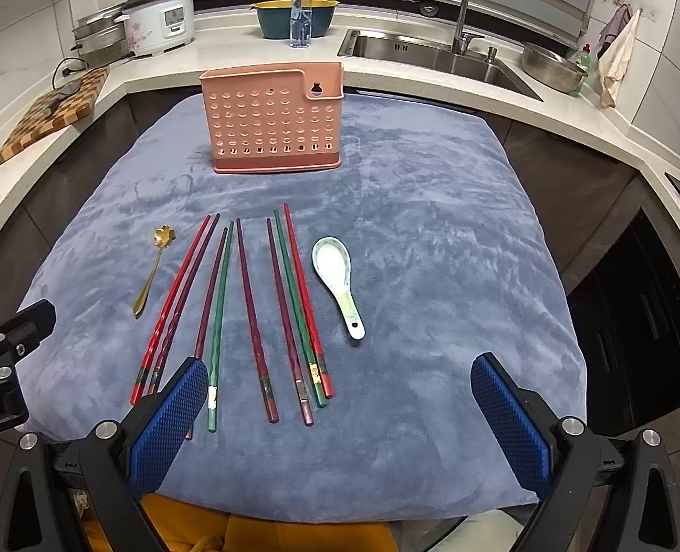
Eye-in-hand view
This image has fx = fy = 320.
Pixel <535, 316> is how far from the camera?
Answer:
0.314 metres
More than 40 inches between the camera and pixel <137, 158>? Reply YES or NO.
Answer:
NO
